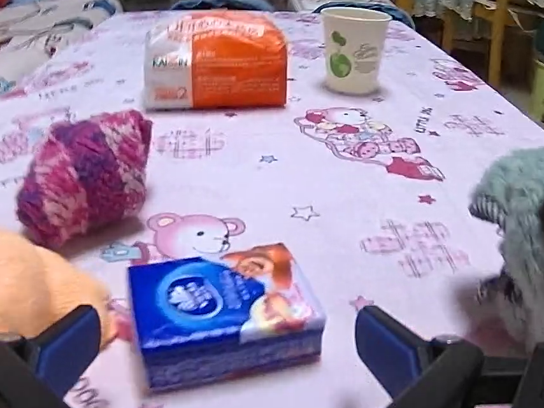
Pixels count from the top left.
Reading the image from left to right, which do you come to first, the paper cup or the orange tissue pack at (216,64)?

the orange tissue pack

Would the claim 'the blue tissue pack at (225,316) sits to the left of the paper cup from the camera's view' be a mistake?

no

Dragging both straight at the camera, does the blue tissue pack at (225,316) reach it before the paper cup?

yes

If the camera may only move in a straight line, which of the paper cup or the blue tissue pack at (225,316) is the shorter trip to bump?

the blue tissue pack

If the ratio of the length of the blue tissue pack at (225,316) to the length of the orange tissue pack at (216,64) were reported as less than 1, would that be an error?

no

